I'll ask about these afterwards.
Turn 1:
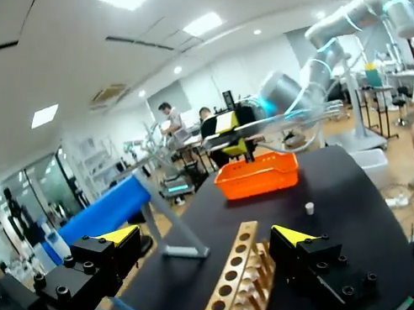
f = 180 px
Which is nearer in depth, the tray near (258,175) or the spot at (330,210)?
the spot at (330,210)
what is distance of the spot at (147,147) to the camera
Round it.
284 centimeters
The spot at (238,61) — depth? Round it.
479 centimeters
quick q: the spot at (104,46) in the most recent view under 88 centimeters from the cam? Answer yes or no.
no
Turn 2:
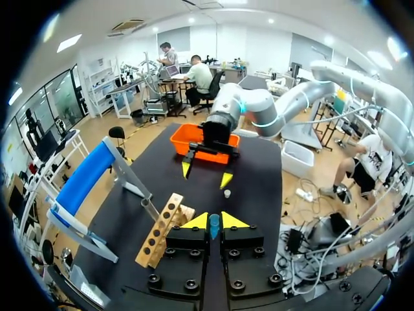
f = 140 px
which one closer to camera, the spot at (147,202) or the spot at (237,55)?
the spot at (147,202)
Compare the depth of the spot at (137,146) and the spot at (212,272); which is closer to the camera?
the spot at (212,272)
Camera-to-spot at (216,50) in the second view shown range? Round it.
382 centimeters
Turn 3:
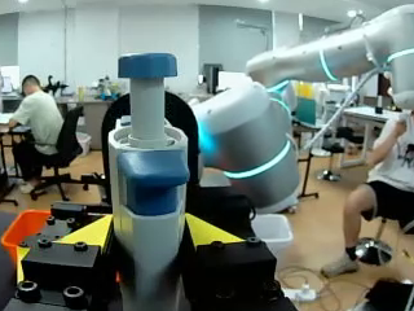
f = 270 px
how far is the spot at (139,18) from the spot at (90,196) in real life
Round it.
379 centimeters
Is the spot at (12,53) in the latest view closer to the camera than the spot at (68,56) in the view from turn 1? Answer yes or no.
no
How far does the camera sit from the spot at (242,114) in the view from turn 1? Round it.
32 centimeters
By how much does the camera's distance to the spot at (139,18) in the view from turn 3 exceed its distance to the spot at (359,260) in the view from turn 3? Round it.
303 centimeters
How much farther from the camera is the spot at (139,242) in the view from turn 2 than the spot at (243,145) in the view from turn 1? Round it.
11 centimeters
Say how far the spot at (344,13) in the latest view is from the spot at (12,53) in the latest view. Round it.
710 centimeters
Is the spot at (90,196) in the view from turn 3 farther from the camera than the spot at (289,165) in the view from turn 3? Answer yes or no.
yes
